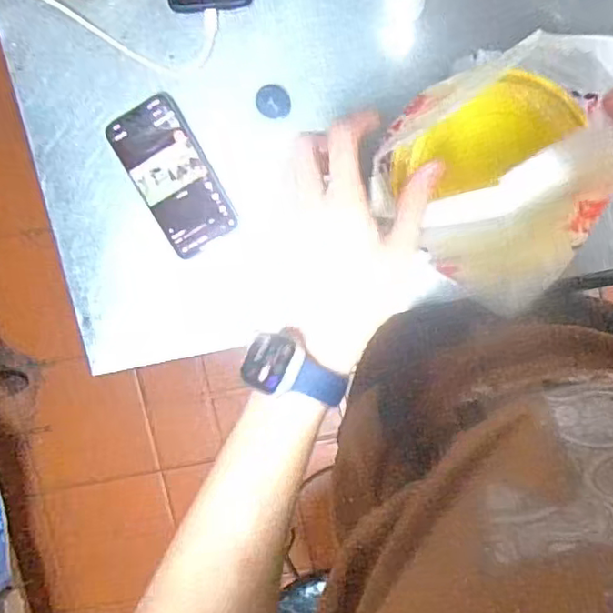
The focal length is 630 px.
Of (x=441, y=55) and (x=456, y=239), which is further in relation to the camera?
(x=441, y=55)

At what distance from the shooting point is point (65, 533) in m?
1.65

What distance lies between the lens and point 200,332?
63.0cm

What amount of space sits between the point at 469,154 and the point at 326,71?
165mm

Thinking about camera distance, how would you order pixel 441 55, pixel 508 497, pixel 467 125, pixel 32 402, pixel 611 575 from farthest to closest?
pixel 32 402 → pixel 441 55 → pixel 467 125 → pixel 508 497 → pixel 611 575

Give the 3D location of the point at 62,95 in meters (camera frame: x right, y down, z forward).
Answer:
(-0.226, -0.197, 0.617)

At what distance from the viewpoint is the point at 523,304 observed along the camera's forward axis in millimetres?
529

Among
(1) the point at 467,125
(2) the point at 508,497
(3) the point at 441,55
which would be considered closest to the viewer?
(2) the point at 508,497

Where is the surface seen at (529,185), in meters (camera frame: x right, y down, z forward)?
(0.149, -0.080, 0.410)

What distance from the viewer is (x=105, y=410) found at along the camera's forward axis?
5.548 ft

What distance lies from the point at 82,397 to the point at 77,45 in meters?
1.20

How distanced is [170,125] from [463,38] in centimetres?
29.1

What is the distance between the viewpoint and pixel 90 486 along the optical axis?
1684 mm

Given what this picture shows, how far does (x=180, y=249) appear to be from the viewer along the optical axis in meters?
0.61

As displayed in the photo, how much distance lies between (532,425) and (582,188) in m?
0.21

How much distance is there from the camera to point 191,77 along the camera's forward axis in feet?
1.97

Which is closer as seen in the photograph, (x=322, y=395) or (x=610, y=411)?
(x=610, y=411)

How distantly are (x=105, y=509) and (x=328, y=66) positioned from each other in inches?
57.48

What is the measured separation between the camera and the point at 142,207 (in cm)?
61.6

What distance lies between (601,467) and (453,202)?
0.21 meters

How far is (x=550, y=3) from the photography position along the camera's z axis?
58.8 centimetres

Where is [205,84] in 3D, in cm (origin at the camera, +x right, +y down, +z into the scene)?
(-9.2, -20.5, 59.9)

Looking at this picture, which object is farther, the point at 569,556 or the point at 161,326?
the point at 161,326
